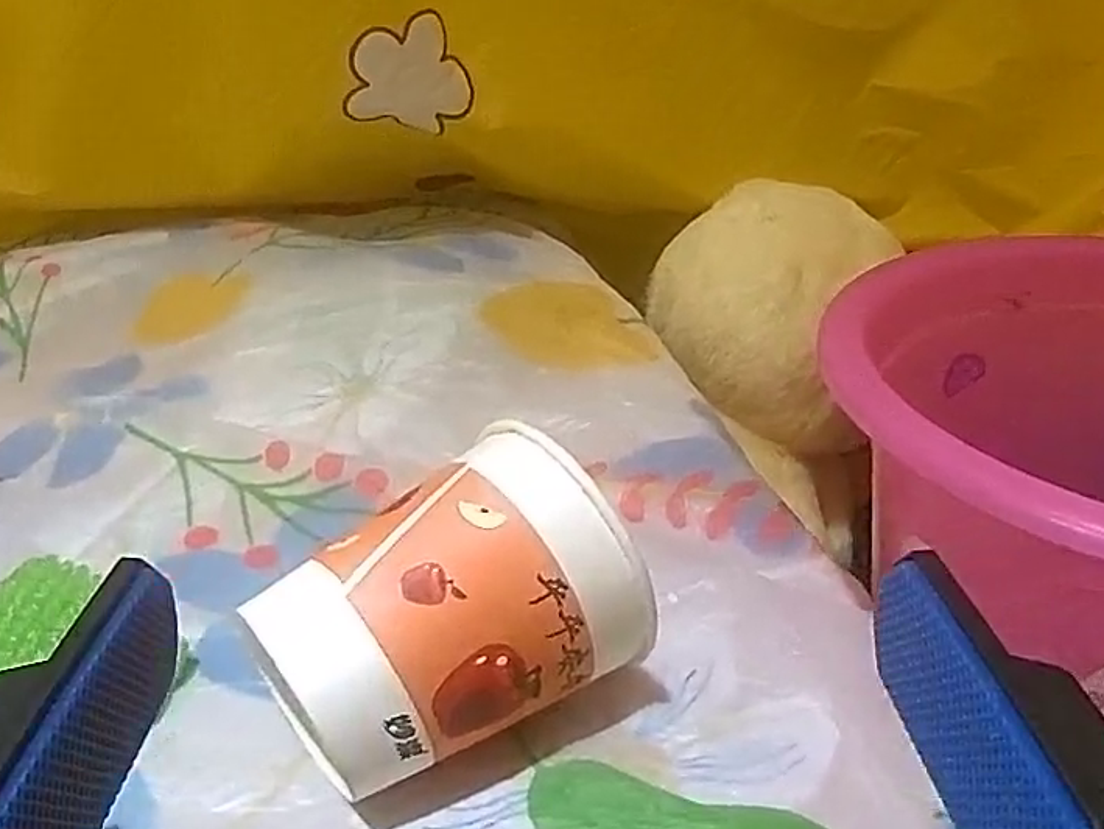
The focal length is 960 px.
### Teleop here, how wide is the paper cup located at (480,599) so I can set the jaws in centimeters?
5.7 centimeters

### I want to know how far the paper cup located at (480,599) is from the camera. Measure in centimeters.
19.8 centimeters

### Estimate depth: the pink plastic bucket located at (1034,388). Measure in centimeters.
34.5 centimeters

